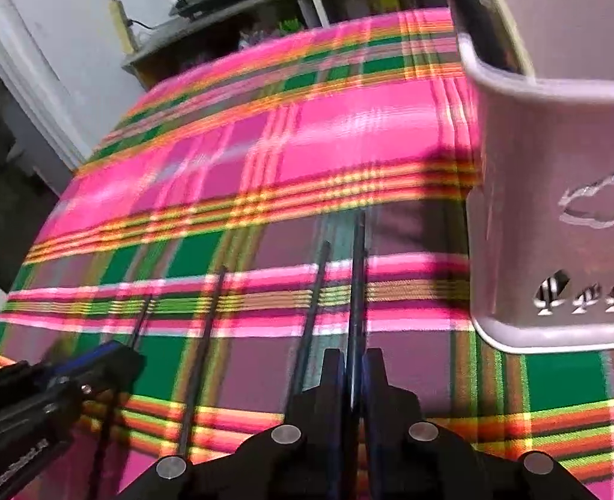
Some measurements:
From where this photo was taken, how far away is pixel (578, 416), in inches? Answer: 3.9 inches
Point to a chopstick, then give the depth in inches. Answer: (360, 274), 6.7 inches
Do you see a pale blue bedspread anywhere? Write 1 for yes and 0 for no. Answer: 0
How far apart are pixel (319, 183) and pixel (443, 355) in real space, point to point, in inches? Answer: 5.2 inches
